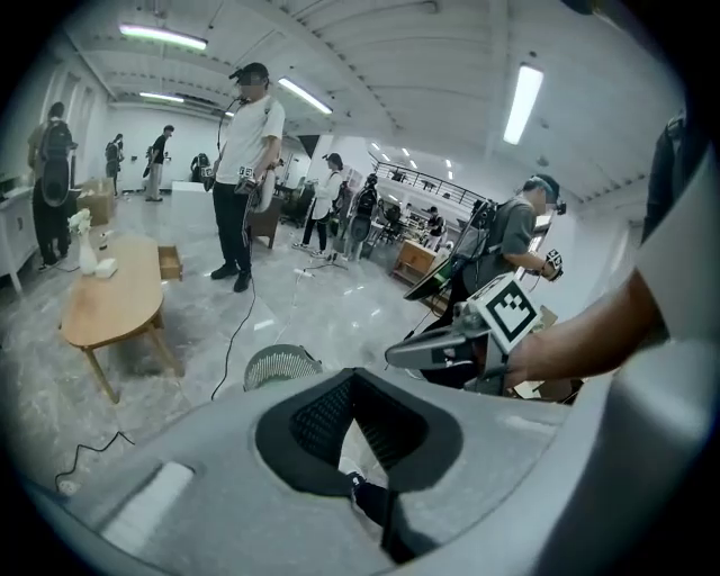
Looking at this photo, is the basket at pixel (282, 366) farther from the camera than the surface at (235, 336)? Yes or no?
no
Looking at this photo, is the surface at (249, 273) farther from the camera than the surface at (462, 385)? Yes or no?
yes
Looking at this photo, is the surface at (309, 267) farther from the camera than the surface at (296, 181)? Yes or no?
no
